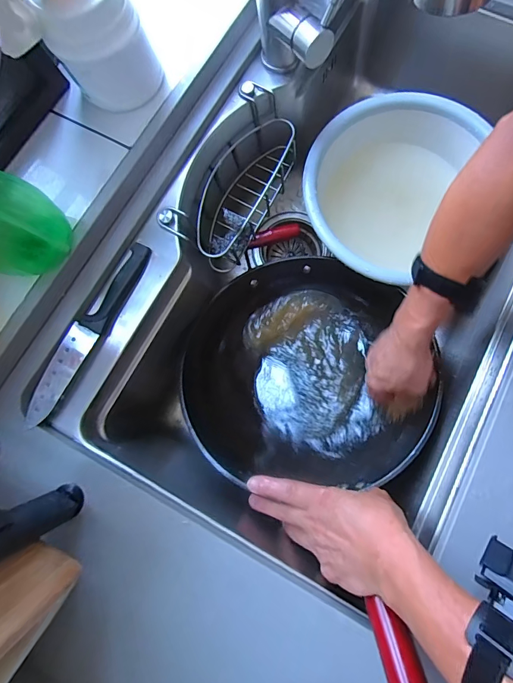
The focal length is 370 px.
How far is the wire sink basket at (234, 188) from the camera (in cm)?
53.3
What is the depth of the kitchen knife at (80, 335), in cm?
41.8
